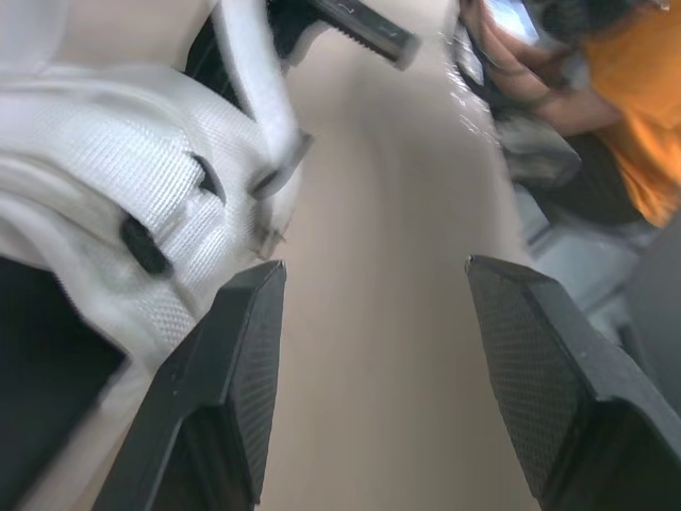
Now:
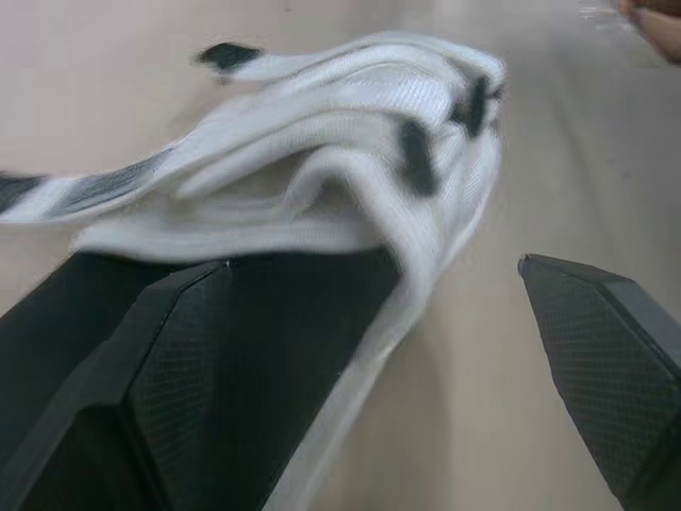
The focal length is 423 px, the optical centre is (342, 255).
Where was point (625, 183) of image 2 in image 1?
[399, 229]
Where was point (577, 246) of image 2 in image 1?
[340, 278]
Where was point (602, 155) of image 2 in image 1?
[392, 200]
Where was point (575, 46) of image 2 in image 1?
[413, 90]
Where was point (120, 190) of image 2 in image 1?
out of view
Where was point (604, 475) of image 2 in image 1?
on the gripper
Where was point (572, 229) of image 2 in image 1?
[342, 262]
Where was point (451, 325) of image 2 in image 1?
hidden
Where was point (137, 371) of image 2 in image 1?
on the gripper
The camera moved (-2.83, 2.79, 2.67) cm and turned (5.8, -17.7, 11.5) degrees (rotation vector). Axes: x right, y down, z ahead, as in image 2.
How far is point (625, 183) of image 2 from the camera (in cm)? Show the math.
In image 1: (399, 229)
Lens distortion: small
Without the rotation = (399, 229) rotated by (-5.8, 17.7, -11.5) degrees = (539, 246)
Shift in x = 539 - 625 = -86 px
Pixels from centre = 539 - 342 = 197 px
Depth = (focal length * move right - pixels from centre * move ahead) / shift = (423 * (-2.83) - 197 * 2.67) / (-86) = (-1197.09 - 525.99) / (-86) = -1723.08 / (-86) = 20.0 cm
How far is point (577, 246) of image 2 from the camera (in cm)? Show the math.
In image 1: (340, 278)
Lens distortion: small
Without the rotation = (340, 278) rotated by (-5.8, 17.7, -11.5) degrees = (484, 310)
Shift in x = 484 - 577 = -93 px
Pixels from centre = 484 - 342 = 142 px
Depth = (focal length * move right - pixels from centre * move ahead) / shift = (423 * (-2.83) - 142 * 2.67) / (-93) = (-1197.09 - 379.14) / (-93) = -1576.23 / (-93) = 16.9 cm
